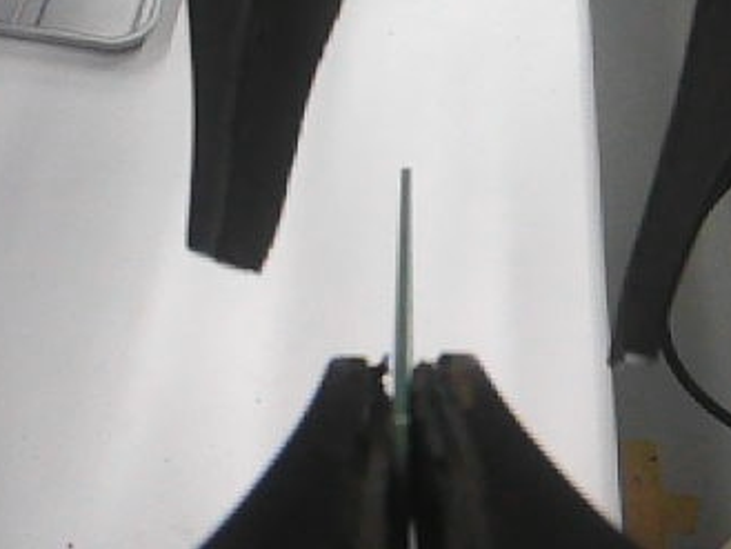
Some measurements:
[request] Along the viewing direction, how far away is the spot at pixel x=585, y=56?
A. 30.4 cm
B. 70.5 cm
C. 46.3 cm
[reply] C. 46.3 cm
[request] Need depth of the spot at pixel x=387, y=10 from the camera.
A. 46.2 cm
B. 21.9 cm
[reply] A. 46.2 cm
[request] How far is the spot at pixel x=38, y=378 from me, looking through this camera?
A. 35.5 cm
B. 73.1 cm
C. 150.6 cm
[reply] A. 35.5 cm
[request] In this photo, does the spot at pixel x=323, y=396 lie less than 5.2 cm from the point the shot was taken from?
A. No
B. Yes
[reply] A. No
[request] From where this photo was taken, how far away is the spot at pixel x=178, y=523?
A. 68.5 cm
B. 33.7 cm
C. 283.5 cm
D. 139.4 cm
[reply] B. 33.7 cm
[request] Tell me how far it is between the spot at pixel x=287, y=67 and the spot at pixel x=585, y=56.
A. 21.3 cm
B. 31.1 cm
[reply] B. 31.1 cm
